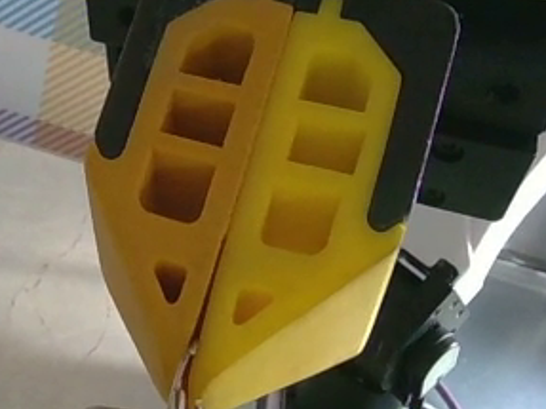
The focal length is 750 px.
Question: From where the camera is, is pixel (349, 385) the more distant one compared to pixel (316, 320)? Return JSON.
Answer: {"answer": true}

Question: I want the one farther from the camera, pixel (25, 69) or pixel (472, 265). Return JSON.
Answer: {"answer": "pixel (25, 69)"}

Question: Find the depth of pixel (305, 328). Give it in cm. Return JSON.
Answer: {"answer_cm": 11.1}

Question: what depth is pixel (263, 198) at
Give it in cm. Return JSON.
Answer: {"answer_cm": 11.3}

